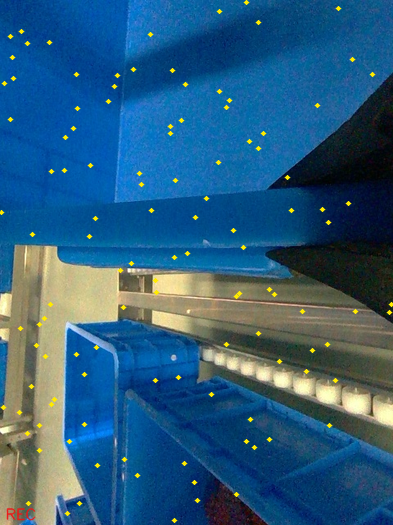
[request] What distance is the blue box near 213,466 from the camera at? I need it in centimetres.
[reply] 29.6 cm
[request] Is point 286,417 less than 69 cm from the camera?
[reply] yep
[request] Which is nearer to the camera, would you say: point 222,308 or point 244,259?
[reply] point 244,259
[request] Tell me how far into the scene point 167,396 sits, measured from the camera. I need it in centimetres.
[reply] 46.7 cm
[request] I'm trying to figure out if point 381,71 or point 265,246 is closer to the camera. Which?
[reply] point 265,246
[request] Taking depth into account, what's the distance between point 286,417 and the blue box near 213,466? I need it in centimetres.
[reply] 13.9 cm
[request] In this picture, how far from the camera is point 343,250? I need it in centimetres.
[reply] 7.4 cm
